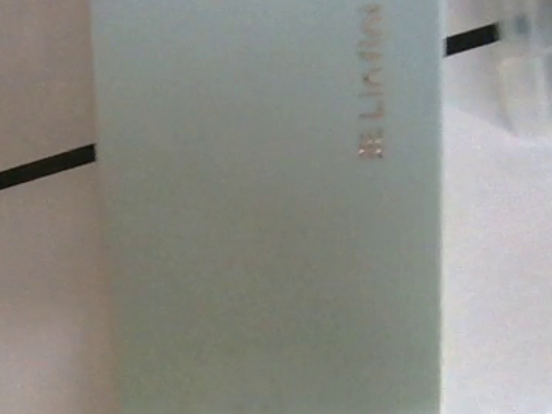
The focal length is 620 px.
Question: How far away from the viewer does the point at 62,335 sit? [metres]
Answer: 0.136 metres

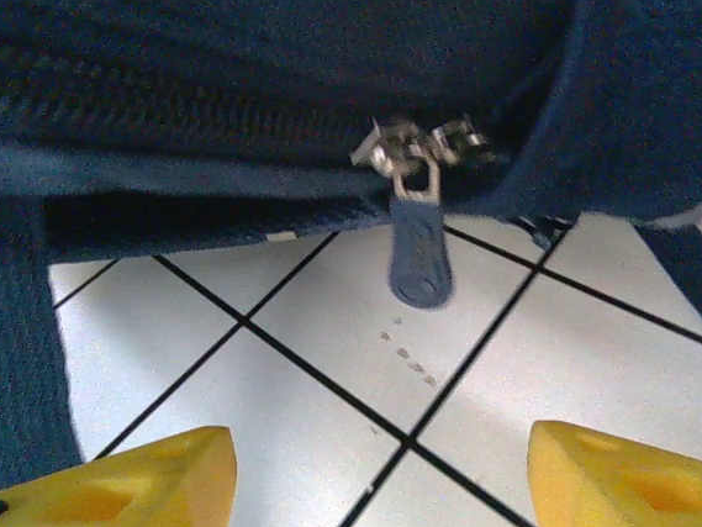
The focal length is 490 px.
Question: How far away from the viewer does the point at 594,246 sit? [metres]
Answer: 0.225 metres

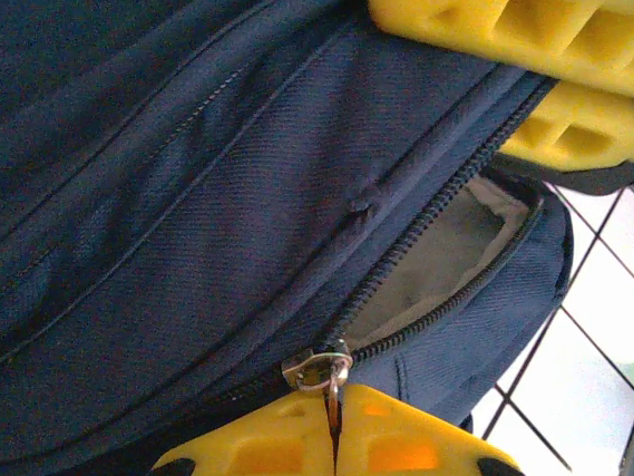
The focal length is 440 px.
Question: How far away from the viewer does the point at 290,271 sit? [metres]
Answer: 0.087 metres

